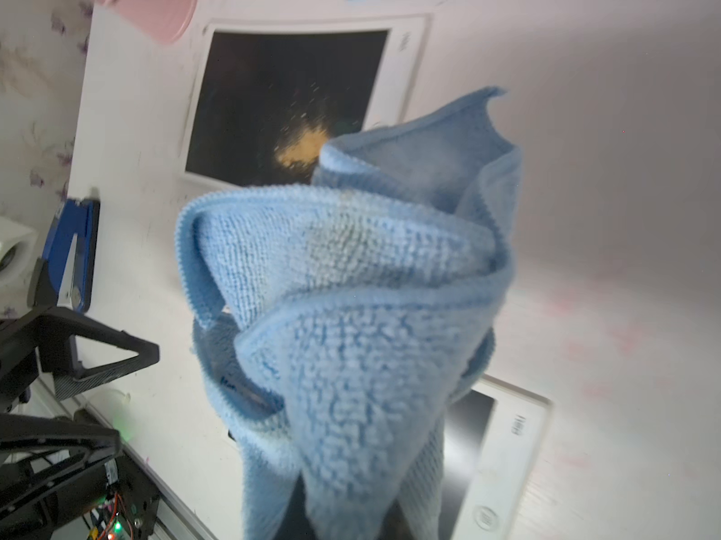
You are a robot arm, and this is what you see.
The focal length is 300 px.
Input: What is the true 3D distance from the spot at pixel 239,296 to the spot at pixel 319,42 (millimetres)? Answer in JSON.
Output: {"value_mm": 246}
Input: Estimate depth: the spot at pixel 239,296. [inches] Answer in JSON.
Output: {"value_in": 3.4}
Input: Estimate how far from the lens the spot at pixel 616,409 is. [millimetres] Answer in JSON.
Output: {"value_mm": 175}
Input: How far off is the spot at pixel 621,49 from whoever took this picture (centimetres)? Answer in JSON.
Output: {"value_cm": 17.6}
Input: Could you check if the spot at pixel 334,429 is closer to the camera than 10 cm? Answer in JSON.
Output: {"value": true}
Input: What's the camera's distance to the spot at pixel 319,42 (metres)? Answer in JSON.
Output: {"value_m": 0.251}
